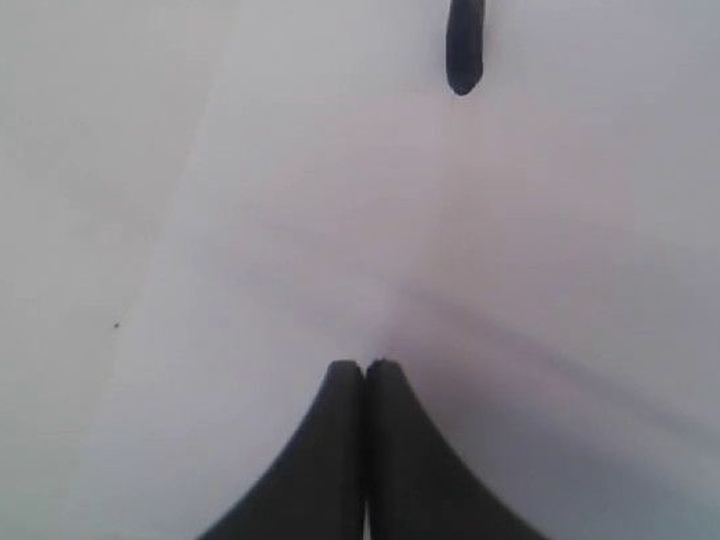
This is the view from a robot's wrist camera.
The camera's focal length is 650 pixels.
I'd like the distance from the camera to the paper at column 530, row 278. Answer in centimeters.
14.4 centimeters
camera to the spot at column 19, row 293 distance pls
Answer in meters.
0.156 meters
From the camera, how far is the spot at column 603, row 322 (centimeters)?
13.8 centimeters
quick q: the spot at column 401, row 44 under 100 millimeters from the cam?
no
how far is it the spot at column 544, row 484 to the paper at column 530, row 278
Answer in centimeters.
4.3 centimeters
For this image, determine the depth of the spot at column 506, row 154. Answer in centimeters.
16.0 centimeters
